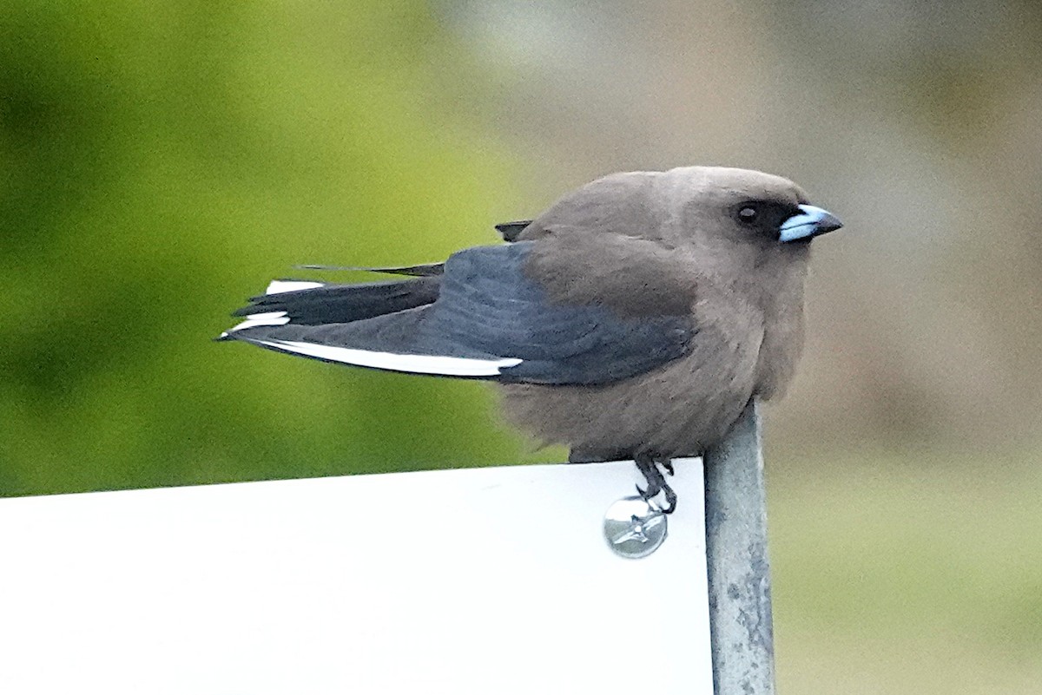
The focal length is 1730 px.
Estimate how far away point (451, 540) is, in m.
0.399
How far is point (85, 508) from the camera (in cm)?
40.0
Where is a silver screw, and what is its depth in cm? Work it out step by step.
Position in the image: (634, 527)
Edge pixels: (604, 513), (663, 540)
Apparent span = √((663 - 604)² + (540 - 513)²) = 65 px
True span ≈ 1.5 cm
Depth = focal length · true span / apparent span = 1730 · 1.5 / 65 = 39.9 cm
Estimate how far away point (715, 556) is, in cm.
39.9
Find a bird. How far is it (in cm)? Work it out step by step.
Position in the image: (593, 312)
Edge pixels: (218, 338), (801, 291)
Apparent span = √((801 - 218)² + (338 - 291)²) = 585 px
True span ≈ 14.1 cm
Depth = focal length · true span / apparent span = 1730 · 14.1 / 585 = 41.7 cm
